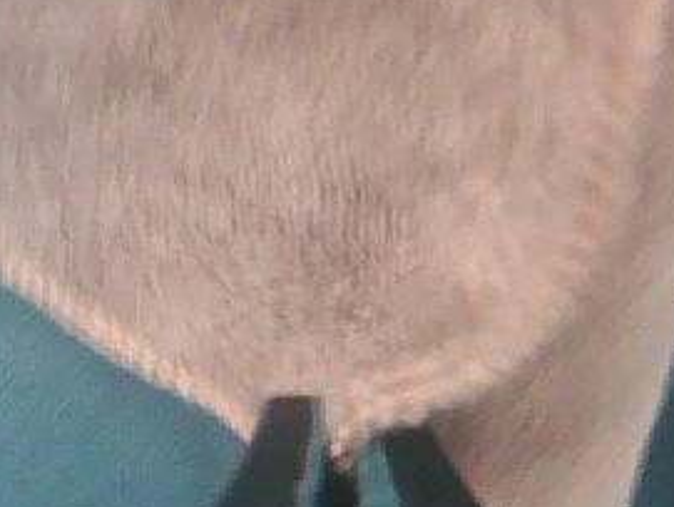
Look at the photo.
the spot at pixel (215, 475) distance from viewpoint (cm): 35
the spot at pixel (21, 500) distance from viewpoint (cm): 35
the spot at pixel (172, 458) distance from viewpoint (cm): 35
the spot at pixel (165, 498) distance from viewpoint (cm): 35
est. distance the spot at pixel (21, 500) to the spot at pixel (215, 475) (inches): 2
